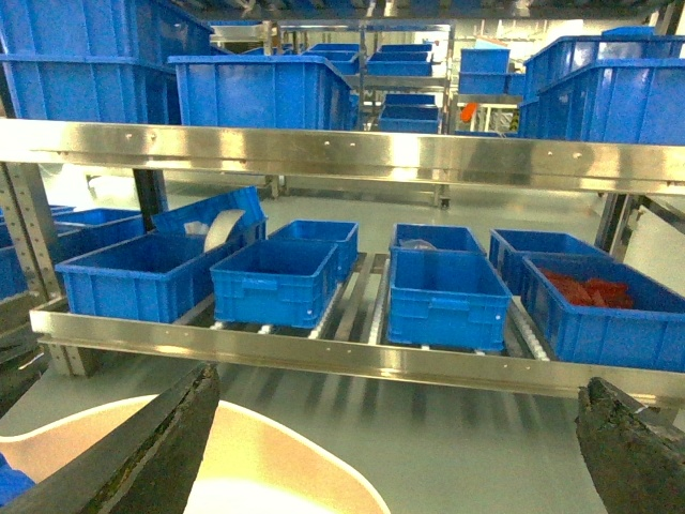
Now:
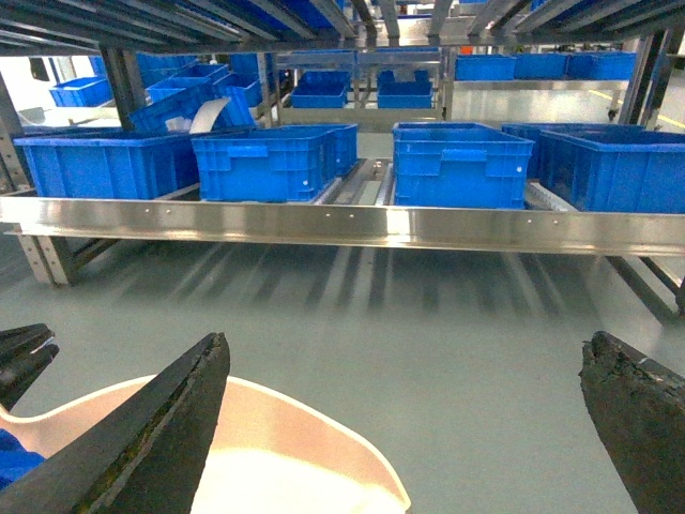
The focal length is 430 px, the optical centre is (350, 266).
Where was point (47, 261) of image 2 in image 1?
[68, 356]
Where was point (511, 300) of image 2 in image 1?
[495, 409]
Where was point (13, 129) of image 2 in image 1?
[42, 231]
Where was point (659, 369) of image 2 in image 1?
on the gripper
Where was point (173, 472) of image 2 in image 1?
on the gripper
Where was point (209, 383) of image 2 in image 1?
on the gripper
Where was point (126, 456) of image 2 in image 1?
on the gripper
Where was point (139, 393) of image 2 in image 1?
on the gripper
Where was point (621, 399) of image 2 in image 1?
on the gripper
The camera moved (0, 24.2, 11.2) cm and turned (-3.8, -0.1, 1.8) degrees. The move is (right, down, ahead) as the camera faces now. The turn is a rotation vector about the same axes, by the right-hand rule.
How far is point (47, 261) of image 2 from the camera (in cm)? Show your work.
Match in image 1: (68, 356)
Lens distortion: small
With the camera's turn undone = (68, 356) rotated by (3.8, 0.1, -1.8) degrees = (75, 335)
Disparity in y = 335 - 261 = 74 px
Pixels from centre = 335 - 266 = 69 px
Depth = (focal length × move down - pixels from centre × move ahead) / disparity = (430 × 24.2 - 69 × 11.2) / 74 = (10406 - 772.8) / 74 = 9633.2 / 74 = 130.2 cm
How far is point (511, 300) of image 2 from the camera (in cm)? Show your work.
Match in image 1: (495, 409)
Lens distortion: small
With the camera's turn undone = (495, 409) rotated by (3.8, 0.1, -1.8) degrees = (497, 374)
Disparity in y = 374 - 300 = 74 px
Pixels from centre = 374 - 266 = 108 px
Depth = (focal length × move down - pixels from centre × move ahead) / disparity = (430 × 24.2 - 108 × 11.2) / 74 = (10406 - 1209.6) / 74 = 9196.4 / 74 = 124.3 cm
